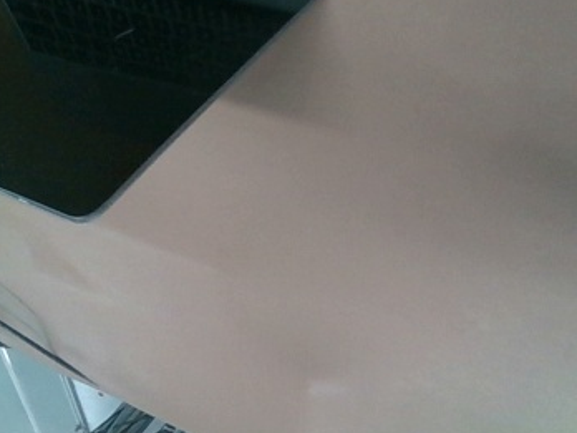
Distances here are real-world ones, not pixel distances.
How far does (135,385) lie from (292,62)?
51.9 cm

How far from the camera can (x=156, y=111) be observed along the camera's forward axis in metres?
0.287

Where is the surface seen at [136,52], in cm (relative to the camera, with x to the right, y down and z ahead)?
(-7.5, -8.1, 32.7)

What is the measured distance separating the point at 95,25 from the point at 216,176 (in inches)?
7.10

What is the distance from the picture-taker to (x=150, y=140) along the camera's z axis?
27.2cm

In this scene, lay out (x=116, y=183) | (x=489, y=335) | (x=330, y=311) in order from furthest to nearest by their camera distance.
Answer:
(x=330, y=311), (x=489, y=335), (x=116, y=183)

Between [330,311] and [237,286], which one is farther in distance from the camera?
[237,286]

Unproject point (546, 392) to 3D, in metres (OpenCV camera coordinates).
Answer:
(0.192, 0.131, 0.466)

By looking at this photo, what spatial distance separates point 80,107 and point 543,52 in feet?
0.764

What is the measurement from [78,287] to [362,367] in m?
0.343

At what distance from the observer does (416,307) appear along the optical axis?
48.1 cm

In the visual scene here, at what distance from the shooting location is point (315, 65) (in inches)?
16.16

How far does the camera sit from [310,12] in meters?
0.392

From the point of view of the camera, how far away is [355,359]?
21.66 inches

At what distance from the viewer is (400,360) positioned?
0.524 m

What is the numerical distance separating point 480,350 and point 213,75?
0.970 ft

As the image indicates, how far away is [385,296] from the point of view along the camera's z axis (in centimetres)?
49.1

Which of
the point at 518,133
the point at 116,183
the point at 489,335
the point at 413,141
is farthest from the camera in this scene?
the point at 489,335

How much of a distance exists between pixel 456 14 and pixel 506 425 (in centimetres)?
32.9

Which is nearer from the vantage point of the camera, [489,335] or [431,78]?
[431,78]

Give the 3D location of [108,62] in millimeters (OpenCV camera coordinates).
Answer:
(-87, -74, 318)

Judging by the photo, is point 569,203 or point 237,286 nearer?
point 569,203

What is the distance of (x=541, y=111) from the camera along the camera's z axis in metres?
0.357
